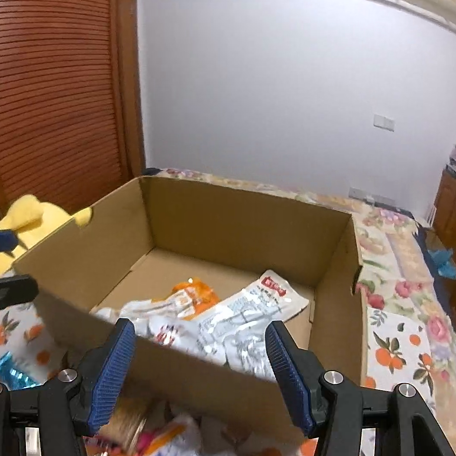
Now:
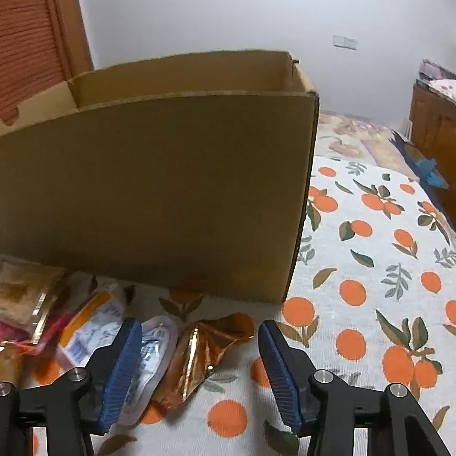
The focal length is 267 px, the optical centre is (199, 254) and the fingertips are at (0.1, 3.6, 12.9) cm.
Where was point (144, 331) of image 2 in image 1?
out of view
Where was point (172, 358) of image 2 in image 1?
out of view
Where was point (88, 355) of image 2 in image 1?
out of view
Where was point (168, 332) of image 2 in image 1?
out of view
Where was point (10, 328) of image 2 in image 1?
[108, 441]
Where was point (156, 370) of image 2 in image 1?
out of view
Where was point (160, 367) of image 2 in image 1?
out of view
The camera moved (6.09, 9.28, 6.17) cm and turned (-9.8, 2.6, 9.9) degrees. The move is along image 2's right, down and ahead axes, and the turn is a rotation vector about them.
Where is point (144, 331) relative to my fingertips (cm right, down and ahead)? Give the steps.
In image 1: out of view, so can't triangulate
Depth by eye: about 13.8 cm
Right of the camera = (x - centre x) * depth / focal length = (144 - 199) * 13.8 / 267 = -2.8 cm
Down from the camera = (y - centre y) * depth / focal length = (331 - 254) * 13.8 / 267 = 4.0 cm
Offset = (right, down, depth) - fingertips = (-2.8, 4.0, 13.8) - (0.1, 3.6, 12.9) = (-2.9, 0.4, 0.9) cm
Between the fingers? maybe
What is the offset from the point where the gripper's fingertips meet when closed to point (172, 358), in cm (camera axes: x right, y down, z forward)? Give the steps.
In image 1: out of view, so can't triangulate
Depth by eye: about 13.0 cm
Right of the camera: about -1.4 cm
Down from the camera: about 5.3 cm
Offset = (right, down, depth) - fingertips = (-1.4, 5.3, 13.0) - (0.1, 3.6, 12.9) = (-1.5, 1.7, 0.1) cm
Between the fingers? maybe
